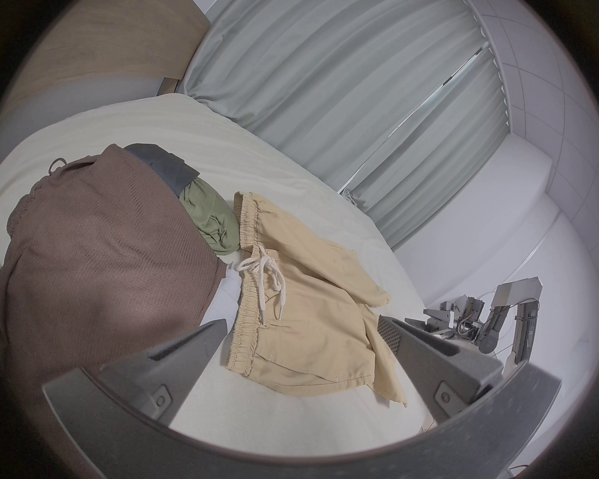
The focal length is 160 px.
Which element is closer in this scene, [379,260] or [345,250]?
[345,250]

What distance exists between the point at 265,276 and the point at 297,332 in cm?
9.8

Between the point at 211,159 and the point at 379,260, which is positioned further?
the point at 379,260

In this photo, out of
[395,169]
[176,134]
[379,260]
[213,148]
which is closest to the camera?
[176,134]

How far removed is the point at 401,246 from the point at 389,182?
1091 mm

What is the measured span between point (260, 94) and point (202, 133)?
588 millimetres

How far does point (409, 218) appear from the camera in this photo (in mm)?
1696

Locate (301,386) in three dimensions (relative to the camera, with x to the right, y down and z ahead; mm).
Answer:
(3, 190, 164)

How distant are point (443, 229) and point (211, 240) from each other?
247.8cm

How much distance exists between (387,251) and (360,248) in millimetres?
569

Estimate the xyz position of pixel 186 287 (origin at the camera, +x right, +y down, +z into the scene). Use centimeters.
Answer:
(-11.3, 4.7, 13.8)

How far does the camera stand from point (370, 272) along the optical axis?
58.8 centimetres

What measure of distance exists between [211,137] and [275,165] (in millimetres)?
319

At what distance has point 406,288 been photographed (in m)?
0.83

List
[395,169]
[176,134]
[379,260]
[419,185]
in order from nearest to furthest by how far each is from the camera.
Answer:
[176,134] < [379,260] < [395,169] < [419,185]

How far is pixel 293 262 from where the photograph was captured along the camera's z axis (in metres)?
0.28

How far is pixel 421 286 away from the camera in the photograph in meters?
1.82

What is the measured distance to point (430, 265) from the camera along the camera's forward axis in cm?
176.1

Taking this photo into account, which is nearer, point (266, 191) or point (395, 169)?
point (266, 191)

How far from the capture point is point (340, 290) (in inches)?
12.14

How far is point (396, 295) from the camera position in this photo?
24.30 inches

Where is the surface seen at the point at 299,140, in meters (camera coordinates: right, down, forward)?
(-0.001, -0.700, 1.030)

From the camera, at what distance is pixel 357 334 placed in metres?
0.28
